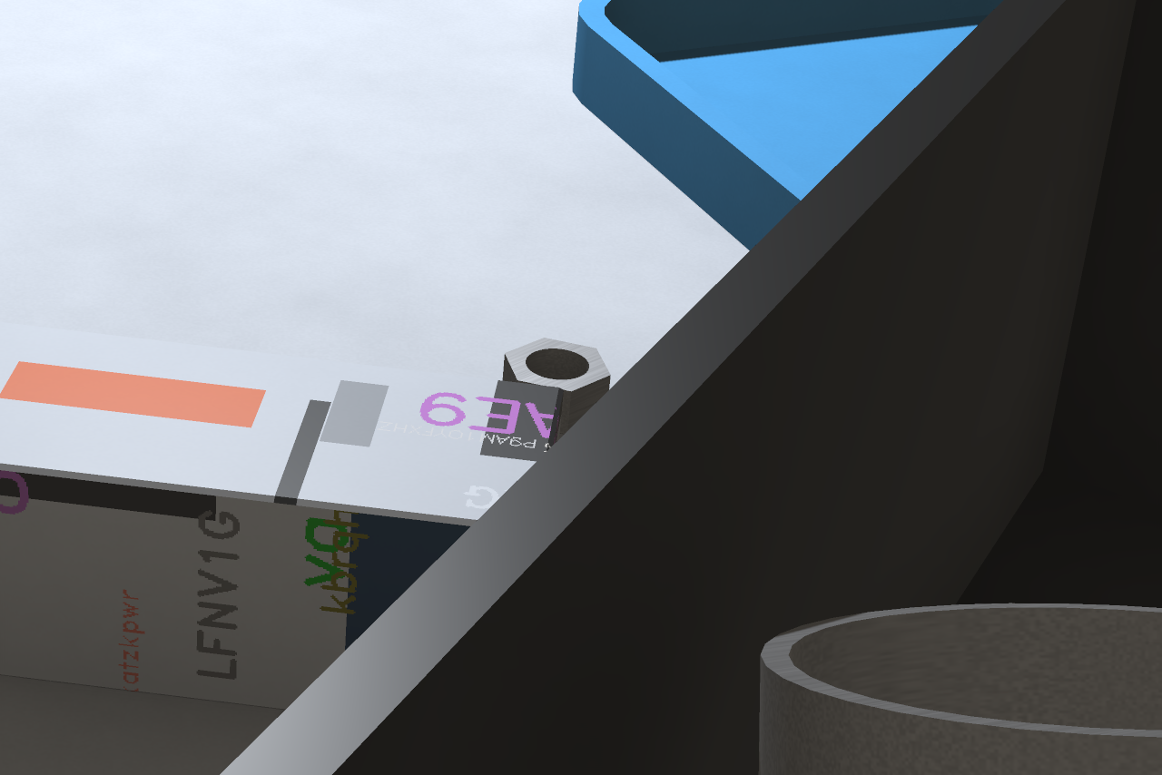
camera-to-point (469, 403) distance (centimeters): 44.8
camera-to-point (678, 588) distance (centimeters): 31.3
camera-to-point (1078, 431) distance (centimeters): 51.4
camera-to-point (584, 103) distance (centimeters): 66.7
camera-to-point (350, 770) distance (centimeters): 23.6
